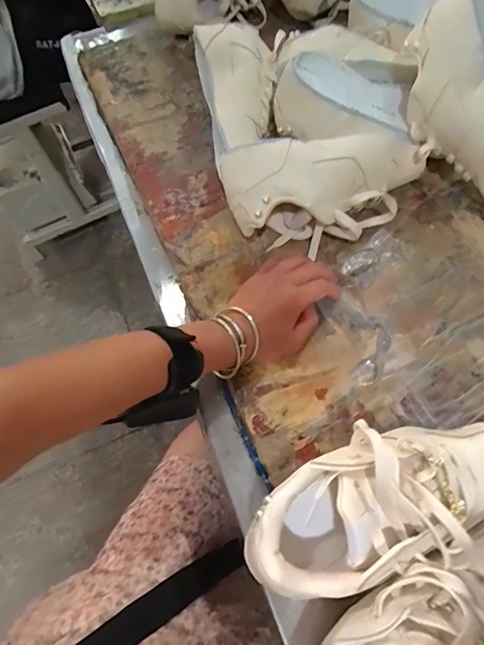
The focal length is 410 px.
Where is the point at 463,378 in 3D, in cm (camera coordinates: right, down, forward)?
(22.2, 5.7, 39.9)

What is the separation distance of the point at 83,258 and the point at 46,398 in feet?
4.409

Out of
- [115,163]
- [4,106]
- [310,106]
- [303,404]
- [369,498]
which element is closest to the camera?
[369,498]

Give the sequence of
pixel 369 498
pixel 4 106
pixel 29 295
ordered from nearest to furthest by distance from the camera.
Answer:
pixel 369 498 < pixel 4 106 < pixel 29 295

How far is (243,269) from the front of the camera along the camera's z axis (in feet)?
1.591

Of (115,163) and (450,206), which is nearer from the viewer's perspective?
(450,206)

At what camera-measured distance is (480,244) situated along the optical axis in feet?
1.545

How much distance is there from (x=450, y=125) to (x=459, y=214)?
0.353ft

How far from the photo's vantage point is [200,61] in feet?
1.814

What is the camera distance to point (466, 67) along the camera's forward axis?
396 mm

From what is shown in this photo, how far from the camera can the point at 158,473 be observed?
0.565 meters

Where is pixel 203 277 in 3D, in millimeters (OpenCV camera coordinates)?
(-44, -53, 477)

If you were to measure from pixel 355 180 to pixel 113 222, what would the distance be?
1.260m

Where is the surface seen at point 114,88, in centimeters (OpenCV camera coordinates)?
(-20.3, -37.3, 65.9)

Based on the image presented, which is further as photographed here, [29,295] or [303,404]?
[29,295]

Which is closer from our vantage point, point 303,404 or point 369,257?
point 303,404

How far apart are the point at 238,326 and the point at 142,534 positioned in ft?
0.894

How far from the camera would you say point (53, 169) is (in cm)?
128.1

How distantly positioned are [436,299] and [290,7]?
511mm

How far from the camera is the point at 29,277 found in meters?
1.508

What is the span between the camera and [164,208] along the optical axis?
1.752 ft

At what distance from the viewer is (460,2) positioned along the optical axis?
1.256ft

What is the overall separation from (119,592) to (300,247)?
40.7 centimetres
